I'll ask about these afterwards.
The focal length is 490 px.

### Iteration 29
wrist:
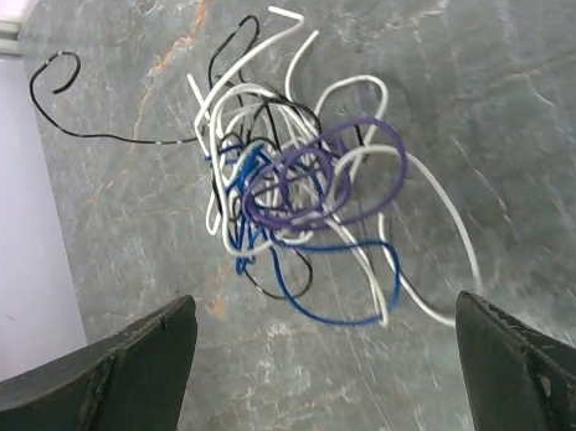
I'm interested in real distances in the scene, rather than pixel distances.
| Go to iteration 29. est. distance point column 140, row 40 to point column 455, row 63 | 22 cm |
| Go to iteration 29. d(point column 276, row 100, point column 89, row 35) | 22 cm |

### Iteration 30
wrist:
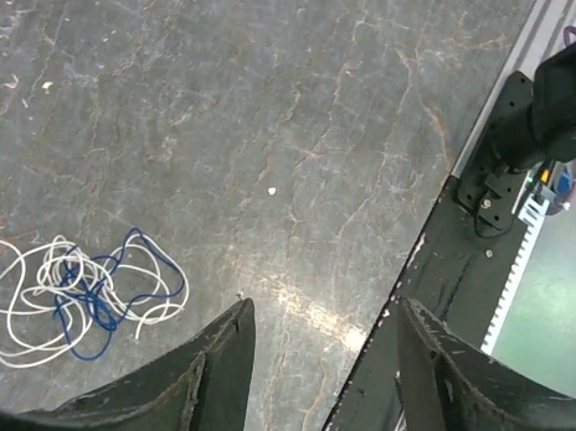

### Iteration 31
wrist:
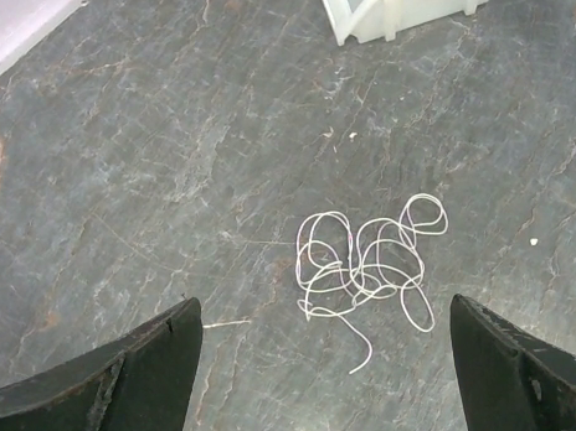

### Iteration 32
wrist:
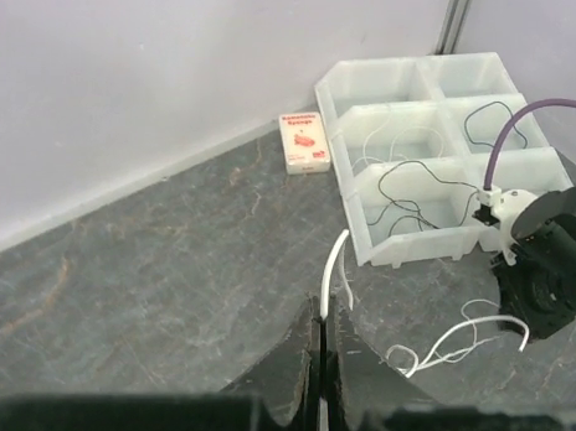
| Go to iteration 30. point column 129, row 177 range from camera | 42 cm |

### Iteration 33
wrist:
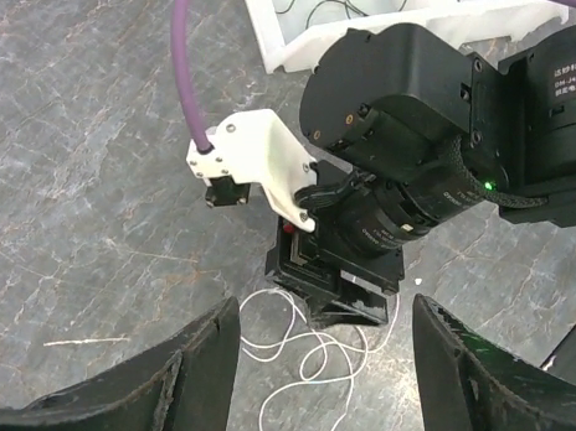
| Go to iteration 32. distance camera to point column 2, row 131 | 62 cm |
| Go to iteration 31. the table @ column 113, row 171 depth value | 53 cm |
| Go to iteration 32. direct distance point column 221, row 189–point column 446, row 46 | 56 cm |
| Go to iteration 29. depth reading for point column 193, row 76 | 28 cm |
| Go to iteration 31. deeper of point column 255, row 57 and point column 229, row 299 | point column 255, row 57 |
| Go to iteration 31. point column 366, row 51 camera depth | 52 cm |
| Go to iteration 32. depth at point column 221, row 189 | 75 cm |
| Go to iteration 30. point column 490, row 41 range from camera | 58 cm |
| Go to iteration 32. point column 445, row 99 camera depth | 76 cm |
